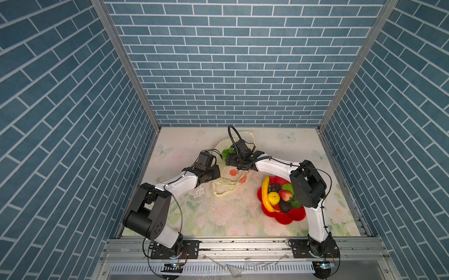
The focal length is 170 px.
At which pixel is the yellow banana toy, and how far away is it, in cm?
(265, 186), 87.2 cm
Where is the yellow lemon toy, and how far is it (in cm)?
(274, 197), 84.4 cm
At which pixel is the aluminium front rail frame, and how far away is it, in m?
(217, 259), 0.732 m
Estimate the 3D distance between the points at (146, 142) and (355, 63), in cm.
129.8
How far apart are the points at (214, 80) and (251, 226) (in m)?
0.803
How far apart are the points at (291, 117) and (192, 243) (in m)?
0.966
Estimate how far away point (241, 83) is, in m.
1.008
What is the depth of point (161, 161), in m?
1.072
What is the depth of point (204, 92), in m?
1.056
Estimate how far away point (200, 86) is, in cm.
101.9
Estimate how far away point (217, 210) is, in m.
0.867
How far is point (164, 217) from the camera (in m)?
0.473
